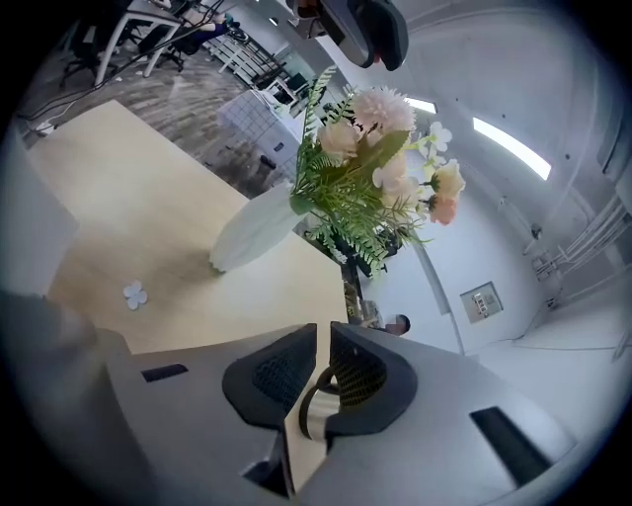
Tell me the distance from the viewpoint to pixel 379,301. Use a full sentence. The camera is separated from pixel 379,301 by 2454 mm.
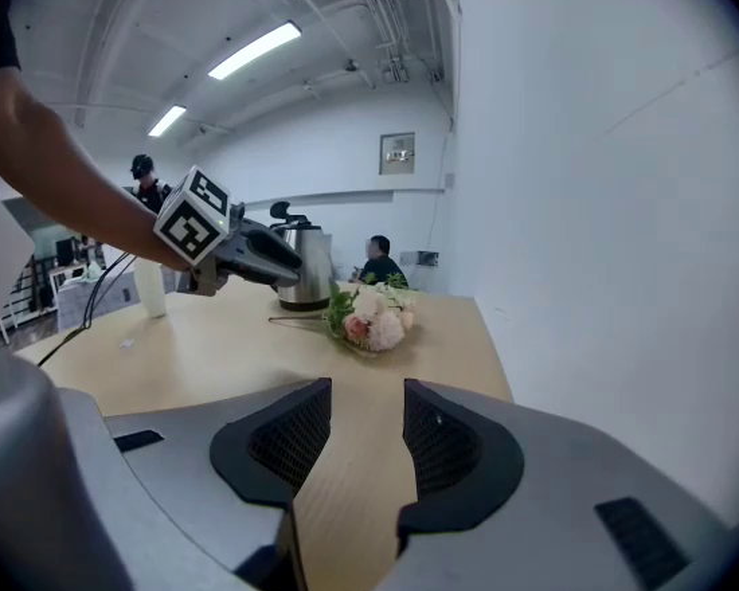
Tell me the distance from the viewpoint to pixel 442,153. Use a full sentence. The camera is separated from pixel 442,153 by 2047 mm.
